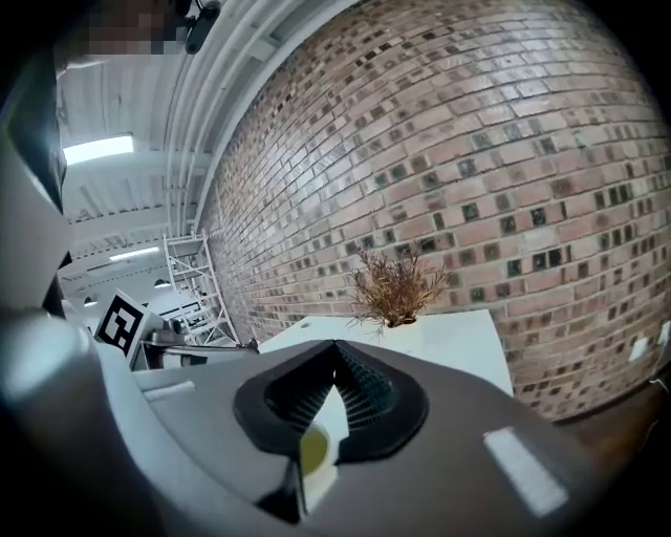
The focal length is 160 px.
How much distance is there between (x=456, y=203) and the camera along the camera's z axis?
361 millimetres

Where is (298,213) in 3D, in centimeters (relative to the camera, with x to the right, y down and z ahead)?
(-18.0, -24.8, 72.6)

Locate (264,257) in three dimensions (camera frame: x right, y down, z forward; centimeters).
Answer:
(-47.3, -5.2, 99.9)

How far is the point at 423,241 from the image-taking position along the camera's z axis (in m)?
0.442

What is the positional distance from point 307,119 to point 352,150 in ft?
1.079

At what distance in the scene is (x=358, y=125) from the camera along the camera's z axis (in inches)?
18.07

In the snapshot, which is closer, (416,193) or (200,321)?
(416,193)

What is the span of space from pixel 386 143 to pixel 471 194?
0.303 m

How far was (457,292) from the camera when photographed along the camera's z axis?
40.6cm

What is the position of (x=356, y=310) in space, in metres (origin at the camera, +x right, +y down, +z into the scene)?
(0.088, 0.192, 0.646)

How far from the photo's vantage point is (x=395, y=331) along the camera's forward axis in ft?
1.115

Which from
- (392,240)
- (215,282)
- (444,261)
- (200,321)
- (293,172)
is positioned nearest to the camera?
(444,261)

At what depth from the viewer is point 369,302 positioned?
14.35 inches

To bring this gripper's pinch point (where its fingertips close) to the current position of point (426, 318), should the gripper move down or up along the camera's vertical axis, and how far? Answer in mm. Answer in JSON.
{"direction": "down", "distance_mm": 119}

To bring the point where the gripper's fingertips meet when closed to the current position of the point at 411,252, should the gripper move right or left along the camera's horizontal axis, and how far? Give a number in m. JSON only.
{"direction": "right", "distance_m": 0.245}

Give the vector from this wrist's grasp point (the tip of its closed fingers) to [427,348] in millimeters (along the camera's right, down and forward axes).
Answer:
(230, 152, 224)

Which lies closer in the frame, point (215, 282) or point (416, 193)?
point (416, 193)

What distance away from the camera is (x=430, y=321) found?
434mm

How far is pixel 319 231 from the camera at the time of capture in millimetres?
673

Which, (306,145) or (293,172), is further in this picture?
(293,172)

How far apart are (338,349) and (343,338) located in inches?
18.35

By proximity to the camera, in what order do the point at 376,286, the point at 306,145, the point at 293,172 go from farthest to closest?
the point at 293,172
the point at 306,145
the point at 376,286

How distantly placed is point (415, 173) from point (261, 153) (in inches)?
35.85

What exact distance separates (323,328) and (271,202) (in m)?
0.731

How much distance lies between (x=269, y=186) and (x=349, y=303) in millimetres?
774

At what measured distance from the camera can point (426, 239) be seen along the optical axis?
435mm

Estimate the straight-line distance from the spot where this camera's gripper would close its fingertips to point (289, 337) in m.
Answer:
0.621
